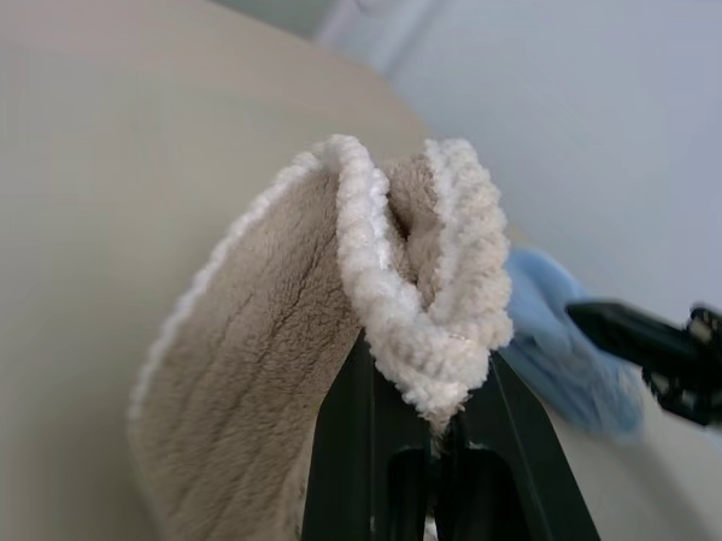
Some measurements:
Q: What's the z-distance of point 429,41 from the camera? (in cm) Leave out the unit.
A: 80.9
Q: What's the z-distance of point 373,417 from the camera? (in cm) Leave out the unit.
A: 6.0
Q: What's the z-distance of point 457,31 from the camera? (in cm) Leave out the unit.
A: 79.8
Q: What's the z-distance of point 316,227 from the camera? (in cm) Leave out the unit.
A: 11.7
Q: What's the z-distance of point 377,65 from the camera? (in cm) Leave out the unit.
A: 83.5
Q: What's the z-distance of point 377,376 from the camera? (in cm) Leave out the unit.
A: 6.4
